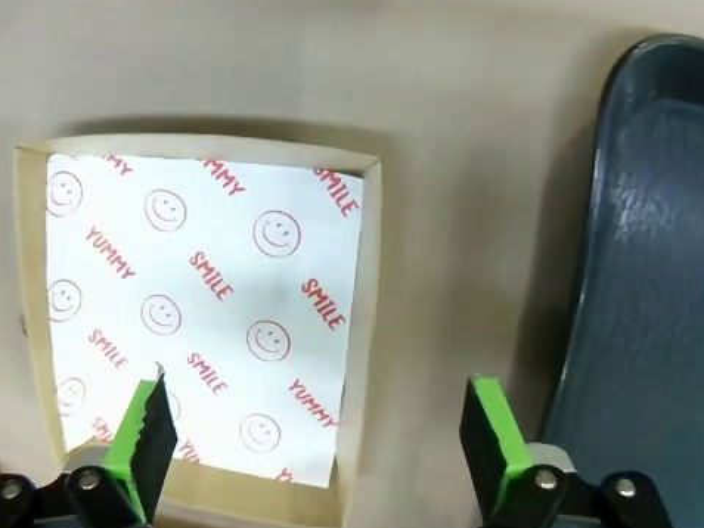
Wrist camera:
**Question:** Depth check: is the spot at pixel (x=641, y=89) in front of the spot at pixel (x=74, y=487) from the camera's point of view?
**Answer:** no

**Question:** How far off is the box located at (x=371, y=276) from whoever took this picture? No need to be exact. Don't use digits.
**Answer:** nineteen centimetres

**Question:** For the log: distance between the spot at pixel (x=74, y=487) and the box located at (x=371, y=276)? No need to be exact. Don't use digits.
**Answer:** thirteen centimetres

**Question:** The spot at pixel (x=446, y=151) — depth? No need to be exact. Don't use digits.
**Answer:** eighteen centimetres

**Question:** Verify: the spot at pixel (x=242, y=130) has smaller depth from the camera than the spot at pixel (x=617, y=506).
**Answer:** no

